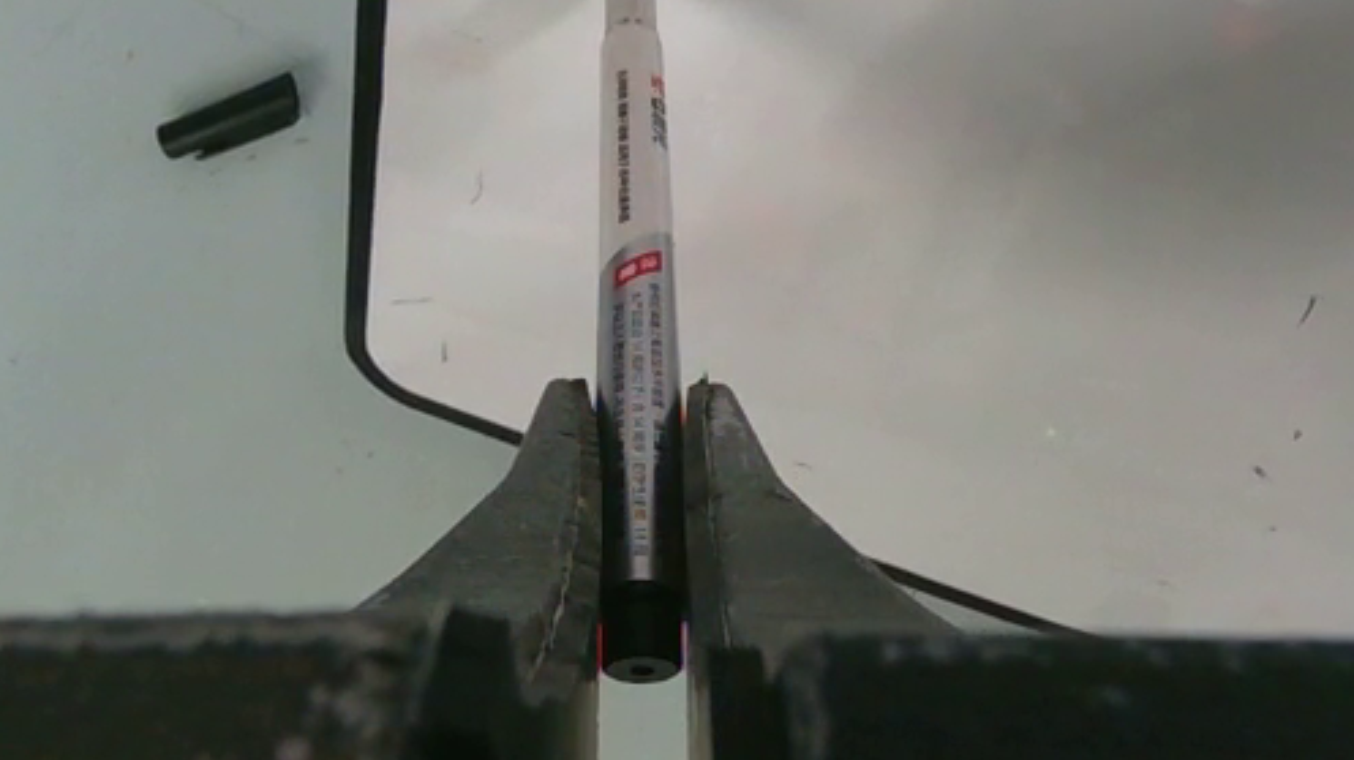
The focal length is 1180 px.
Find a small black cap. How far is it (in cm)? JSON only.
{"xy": [257, 113], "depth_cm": 33.9}
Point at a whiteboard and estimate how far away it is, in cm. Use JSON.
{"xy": [1235, 159], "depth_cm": 20.4}
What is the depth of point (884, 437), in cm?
27.7
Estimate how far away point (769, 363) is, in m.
0.27
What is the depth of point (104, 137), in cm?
34.6
